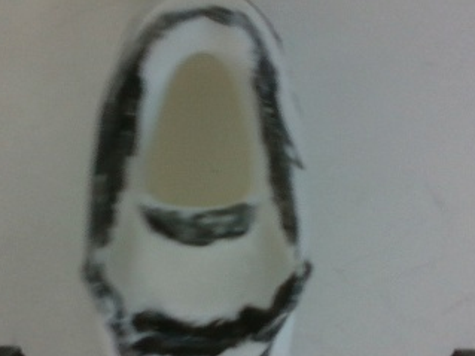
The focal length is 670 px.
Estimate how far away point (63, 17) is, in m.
0.19
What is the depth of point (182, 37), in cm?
15.2
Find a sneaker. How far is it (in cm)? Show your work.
Pixel: (198, 249)
Edge pixels: (87, 237), (298, 237)
Apparent size = 298 − 87 = 211 px
Actual size ≈ 4.7 cm
Distance from the camera = focal length × actual size ÷ apparent size = 670 × 4.7 ÷ 211 = 14.9 cm
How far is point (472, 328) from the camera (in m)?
0.20
